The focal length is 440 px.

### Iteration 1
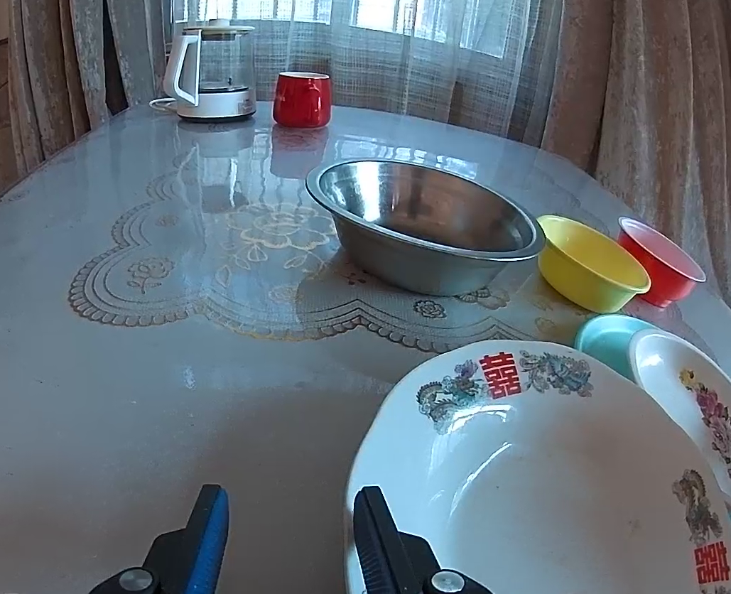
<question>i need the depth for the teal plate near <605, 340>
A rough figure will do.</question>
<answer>293 mm, roughly.</answer>
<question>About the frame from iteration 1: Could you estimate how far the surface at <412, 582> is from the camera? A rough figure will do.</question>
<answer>The depth is 72 mm.</answer>

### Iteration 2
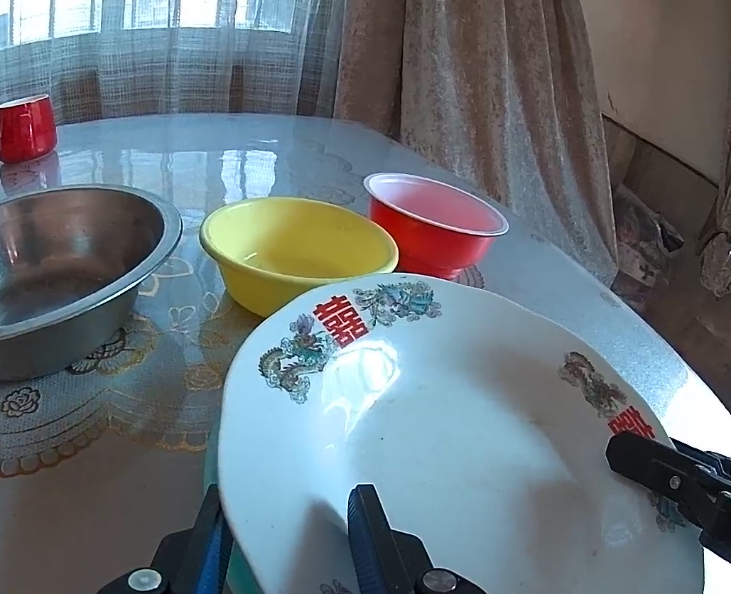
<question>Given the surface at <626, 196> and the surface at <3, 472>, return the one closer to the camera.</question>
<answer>I'd say the surface at <3, 472>.</answer>
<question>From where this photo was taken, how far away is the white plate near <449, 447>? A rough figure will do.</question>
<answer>The camera is 170 mm from the white plate near <449, 447>.</answer>
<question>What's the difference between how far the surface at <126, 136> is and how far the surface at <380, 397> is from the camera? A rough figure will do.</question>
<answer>By about 392 mm.</answer>
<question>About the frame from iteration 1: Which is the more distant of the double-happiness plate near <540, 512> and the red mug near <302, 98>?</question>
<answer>The farther one is the red mug.</answer>
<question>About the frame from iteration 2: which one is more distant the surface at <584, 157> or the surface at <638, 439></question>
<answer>It's the surface at <584, 157>.</answer>
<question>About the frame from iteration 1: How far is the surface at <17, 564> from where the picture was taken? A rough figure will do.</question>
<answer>Roughly 102 mm from the viewpoint.</answer>
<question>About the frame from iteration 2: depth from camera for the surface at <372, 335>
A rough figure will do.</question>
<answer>About 187 mm.</answer>
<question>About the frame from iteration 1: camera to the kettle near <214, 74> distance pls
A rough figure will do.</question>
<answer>Close to 623 mm.</answer>
